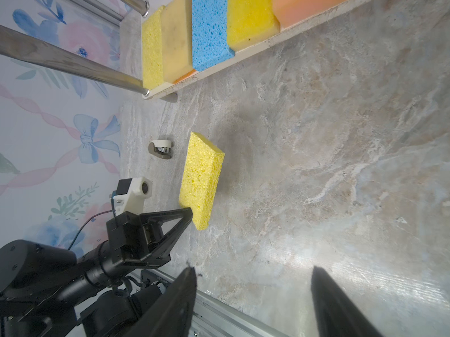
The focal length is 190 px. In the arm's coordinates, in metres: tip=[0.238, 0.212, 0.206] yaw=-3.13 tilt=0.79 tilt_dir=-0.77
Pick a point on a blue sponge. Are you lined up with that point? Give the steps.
Blue sponge: pixel (211, 51)
Going straight down, the gripper lands at: (335, 216)
Gap right in the picture ≈ -0.139 m
Gap up in the picture ≈ 0.219 m
Picture right, in the arm's axes = (cos(yaw), sin(yaw)) = (cos(-3.13), sin(-3.13)) = (-1.000, -0.012)
Picture up, in the arm's axes = (-sin(yaw), cos(yaw)) = (0.012, -1.000)
Move = gap right × picture right + gap up × picture up = -0.139 × (-1.000, -0.012) + 0.219 × (0.012, -1.000) = (0.142, -0.217) m
New position = tip + move = (0.238, 0.212) + (0.142, -0.217) = (0.380, -0.005) m
Distance to move = √(0.142² + (-0.217)²) = 0.259 m
Lined up (within 0.02 m)? 0.259 ≥ 0.02, so no
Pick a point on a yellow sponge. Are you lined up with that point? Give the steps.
Yellow sponge: pixel (204, 154)
Going straight down, the gripper lands at: (335, 216)
Gap right in the picture ≈ -0.155 m
Gap up in the picture ≈ 0.081 m
Picture right, in the arm's axes = (cos(yaw), sin(yaw)) = (cos(-3.13), sin(-3.13)) = (-1.000, -0.012)
Picture up, in the arm's axes = (-sin(yaw), cos(yaw)) = (0.012, -1.000)
Move = gap right × picture right + gap up × picture up = -0.155 × (-1.000, -0.012) + 0.081 × (0.012, -1.000) = (0.156, -0.079) m
New position = tip + move = (0.238, 0.212) + (0.156, -0.079) = (0.394, 0.133) m
Distance to move = √(0.156² + (-0.079)²) = 0.175 m
Lined up (within 0.02 m)? 0.175 ≥ 0.02, so no
